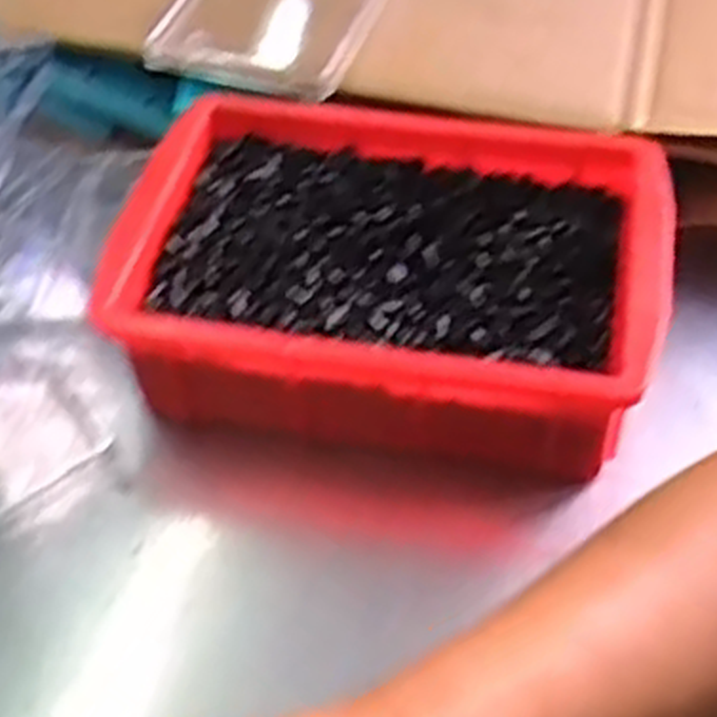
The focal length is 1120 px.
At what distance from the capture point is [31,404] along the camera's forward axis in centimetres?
45.8

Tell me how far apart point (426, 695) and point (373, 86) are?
0.998 ft

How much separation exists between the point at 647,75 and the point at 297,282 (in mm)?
185

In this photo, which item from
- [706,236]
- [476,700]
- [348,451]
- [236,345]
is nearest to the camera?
[476,700]

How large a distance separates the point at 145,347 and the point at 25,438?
0.076m

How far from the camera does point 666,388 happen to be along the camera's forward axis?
44.3 cm

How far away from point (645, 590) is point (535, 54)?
290 mm

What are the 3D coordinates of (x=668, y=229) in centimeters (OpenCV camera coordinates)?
(11.6, -4.8, 41.2)

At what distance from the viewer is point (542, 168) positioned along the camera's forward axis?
0.458m

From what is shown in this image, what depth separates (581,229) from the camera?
446 millimetres

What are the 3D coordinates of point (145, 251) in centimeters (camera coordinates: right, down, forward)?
(-7.9, -4.0, 41.5)

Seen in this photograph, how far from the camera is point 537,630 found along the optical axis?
10.61 inches

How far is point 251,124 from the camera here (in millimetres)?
472

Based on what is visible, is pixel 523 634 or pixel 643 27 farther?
pixel 643 27

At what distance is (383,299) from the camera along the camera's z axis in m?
0.442

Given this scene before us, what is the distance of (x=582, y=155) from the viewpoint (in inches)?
17.73

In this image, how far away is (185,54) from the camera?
0.483 meters

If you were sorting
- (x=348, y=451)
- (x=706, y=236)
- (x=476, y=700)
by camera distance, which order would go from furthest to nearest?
(x=706, y=236), (x=348, y=451), (x=476, y=700)

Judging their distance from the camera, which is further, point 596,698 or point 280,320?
point 280,320

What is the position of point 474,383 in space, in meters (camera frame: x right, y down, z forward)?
(0.040, 0.008, 0.384)

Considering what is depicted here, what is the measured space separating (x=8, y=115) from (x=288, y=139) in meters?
0.121

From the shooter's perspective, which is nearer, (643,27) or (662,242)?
(662,242)

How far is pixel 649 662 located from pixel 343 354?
157 millimetres
